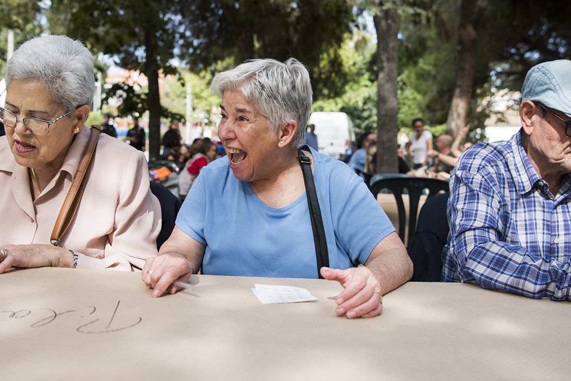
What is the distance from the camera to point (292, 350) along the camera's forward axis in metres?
1.24

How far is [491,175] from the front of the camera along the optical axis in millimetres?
2079

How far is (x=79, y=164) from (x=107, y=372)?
1.25m

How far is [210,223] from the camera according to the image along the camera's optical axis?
215cm

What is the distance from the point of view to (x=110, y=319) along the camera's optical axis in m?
1.40

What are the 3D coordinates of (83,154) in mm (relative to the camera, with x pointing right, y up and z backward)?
(-780, 140, -2228)

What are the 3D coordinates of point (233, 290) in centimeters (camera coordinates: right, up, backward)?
(-15, -29, -169)

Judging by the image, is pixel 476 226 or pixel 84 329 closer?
pixel 84 329

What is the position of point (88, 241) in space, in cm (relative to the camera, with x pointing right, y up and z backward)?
(-72, -18, -212)

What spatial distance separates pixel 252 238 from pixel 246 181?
229 millimetres

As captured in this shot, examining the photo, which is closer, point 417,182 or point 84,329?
point 84,329

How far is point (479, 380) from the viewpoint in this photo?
1.16m

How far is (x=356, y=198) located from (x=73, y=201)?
1.03m

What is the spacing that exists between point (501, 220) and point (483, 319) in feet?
2.08

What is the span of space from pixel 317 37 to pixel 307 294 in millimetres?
9666

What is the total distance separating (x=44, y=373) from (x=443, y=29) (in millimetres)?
14764

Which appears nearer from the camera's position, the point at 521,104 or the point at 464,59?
the point at 521,104

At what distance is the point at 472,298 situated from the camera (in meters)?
1.72

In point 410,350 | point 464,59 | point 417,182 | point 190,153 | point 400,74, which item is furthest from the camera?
point 400,74

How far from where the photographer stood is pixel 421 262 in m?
2.38

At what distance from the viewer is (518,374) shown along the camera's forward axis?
1.19 metres

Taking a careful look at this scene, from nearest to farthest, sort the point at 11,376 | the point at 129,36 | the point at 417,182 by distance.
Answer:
the point at 11,376 → the point at 417,182 → the point at 129,36

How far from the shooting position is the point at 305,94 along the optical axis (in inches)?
88.6
